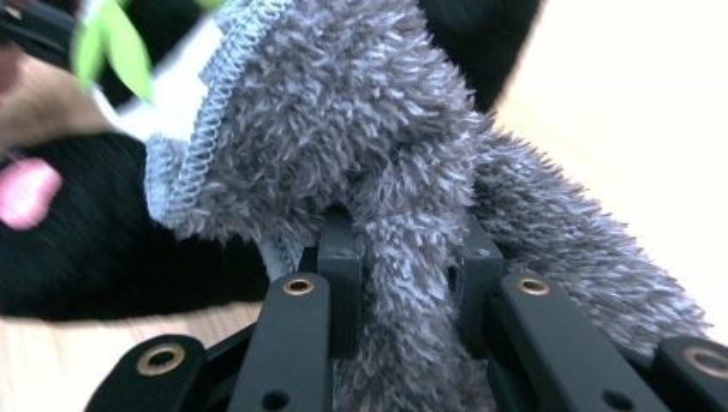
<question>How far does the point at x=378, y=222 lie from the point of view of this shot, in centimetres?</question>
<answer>8.6 cm</answer>
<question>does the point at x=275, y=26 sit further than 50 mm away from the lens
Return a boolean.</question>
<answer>true</answer>
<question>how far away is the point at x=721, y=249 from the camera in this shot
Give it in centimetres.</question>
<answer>16.1 cm</answer>
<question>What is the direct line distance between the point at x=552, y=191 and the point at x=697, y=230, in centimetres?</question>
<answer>11.9 cm</answer>
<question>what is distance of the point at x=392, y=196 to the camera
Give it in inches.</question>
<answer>3.4 in</answer>
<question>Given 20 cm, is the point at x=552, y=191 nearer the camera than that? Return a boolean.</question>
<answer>true</answer>
